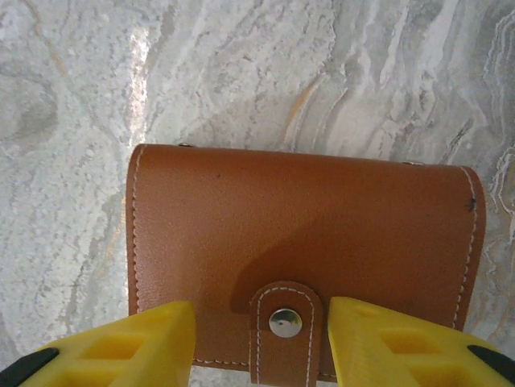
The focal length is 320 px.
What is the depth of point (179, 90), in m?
0.117
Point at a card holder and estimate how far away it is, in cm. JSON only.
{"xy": [298, 226], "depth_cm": 8.6}
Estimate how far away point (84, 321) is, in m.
0.127
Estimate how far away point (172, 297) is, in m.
0.093
